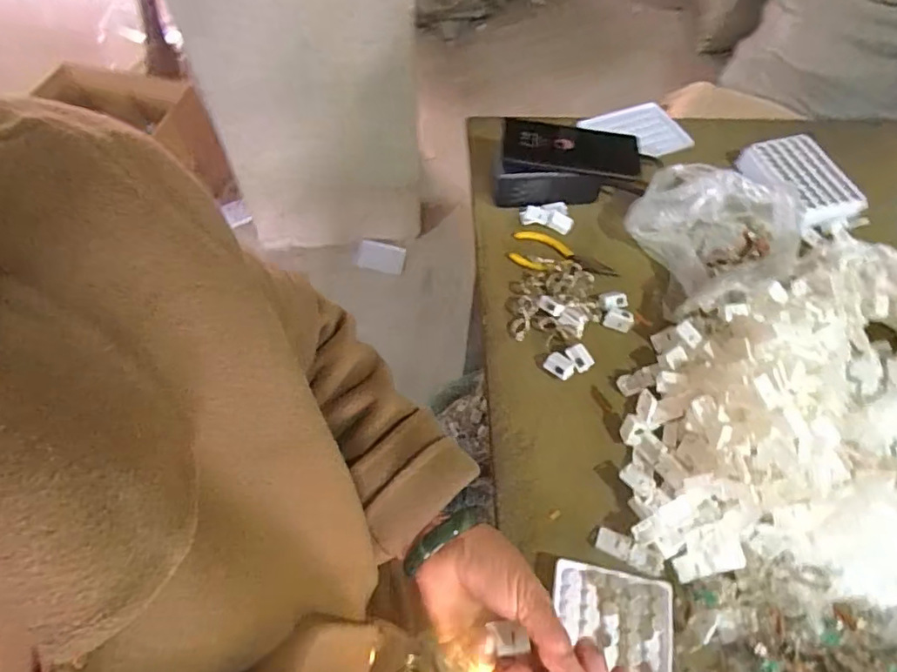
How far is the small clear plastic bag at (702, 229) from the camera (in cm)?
59.0
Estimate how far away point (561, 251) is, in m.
0.615
